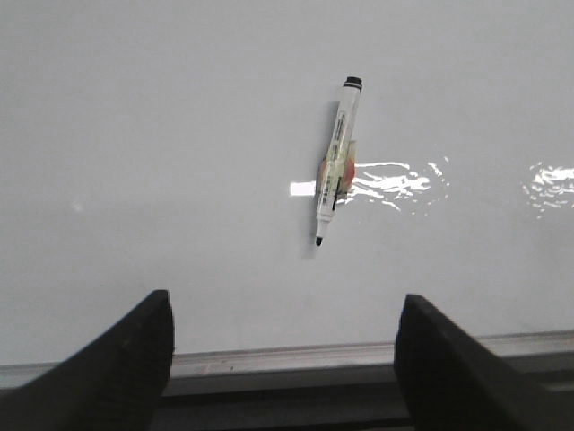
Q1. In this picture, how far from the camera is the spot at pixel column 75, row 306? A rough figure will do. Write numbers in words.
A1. thirty-six centimetres

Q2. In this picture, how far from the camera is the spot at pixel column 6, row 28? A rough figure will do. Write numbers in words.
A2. thirty-seven centimetres

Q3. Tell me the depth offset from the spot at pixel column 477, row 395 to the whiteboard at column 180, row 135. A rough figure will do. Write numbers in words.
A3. thirty centimetres

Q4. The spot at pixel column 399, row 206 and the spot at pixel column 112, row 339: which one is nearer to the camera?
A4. the spot at pixel column 112, row 339

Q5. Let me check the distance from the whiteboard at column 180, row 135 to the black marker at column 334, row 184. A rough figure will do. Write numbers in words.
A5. fourteen centimetres

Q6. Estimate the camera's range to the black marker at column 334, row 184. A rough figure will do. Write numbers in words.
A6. thirty-six centimetres

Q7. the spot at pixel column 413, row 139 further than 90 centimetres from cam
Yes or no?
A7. no

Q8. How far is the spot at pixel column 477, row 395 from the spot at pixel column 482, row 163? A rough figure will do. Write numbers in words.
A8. thirty-five centimetres

